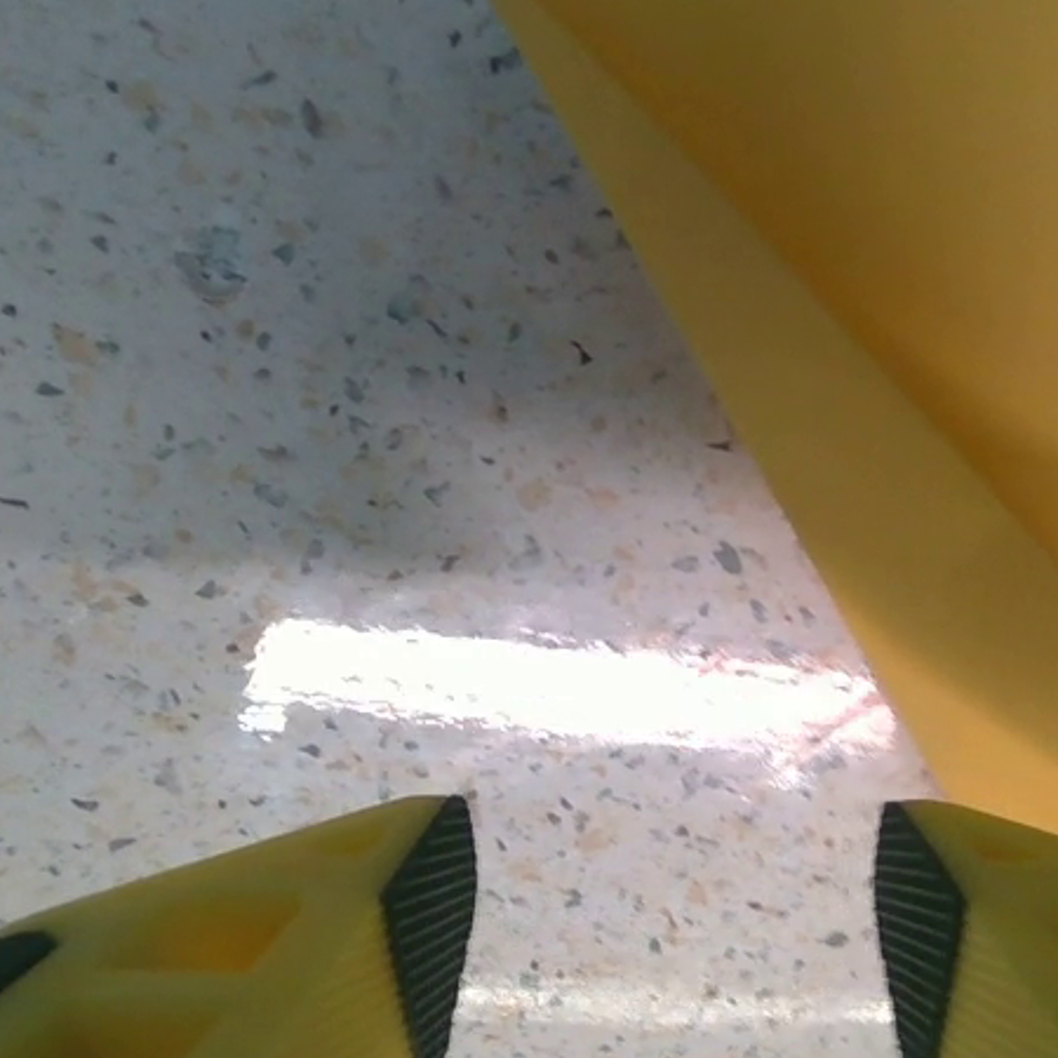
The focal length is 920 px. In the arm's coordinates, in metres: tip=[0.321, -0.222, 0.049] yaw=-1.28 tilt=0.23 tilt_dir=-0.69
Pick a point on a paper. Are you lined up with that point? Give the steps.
Paper: at (1014, 252)
Spot straight below the gripper: (623, 660)
Offset right in the picture ≈ 0.051 m
Offset up in the picture ≈ 0.054 m
Picture right, in the arm's axes = (cos(yaw), sin(yaw)) = (cos(-1.28), sin(-1.28)) = (0.287, -0.958)
Picture up, in the arm's axes = (-sin(yaw), cos(yaw)) = (0.958, 0.287)
Move = offset right × picture right + offset up × picture up = 0.051 × (0.287, -0.958) + 0.054 × (0.958, 0.287) = (0.066, -0.033) m
Goal = tip + move = (0.321, -0.222) + (0.066, -0.033) = (0.387, -0.255) m
Distance to move = √(0.066² + (-0.033)²) = 0.074 m
Lined up (within 0.02 m)? 0.074 ≥ 0.02, so no
